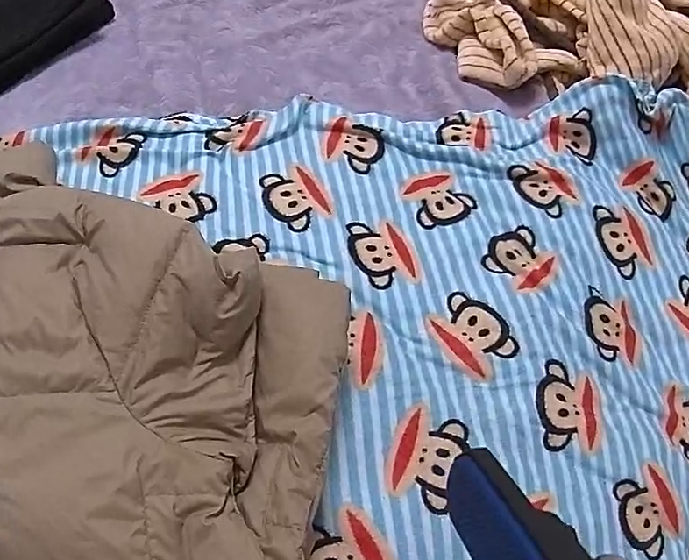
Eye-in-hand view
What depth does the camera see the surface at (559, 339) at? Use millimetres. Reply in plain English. Roughly 484 millimetres from the viewpoint.
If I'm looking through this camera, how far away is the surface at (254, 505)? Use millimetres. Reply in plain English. I'd say 313 millimetres.
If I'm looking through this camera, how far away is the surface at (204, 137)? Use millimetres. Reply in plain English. It's roughly 577 millimetres from the lens.
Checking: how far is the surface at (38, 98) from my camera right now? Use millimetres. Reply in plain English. Roughly 619 millimetres.
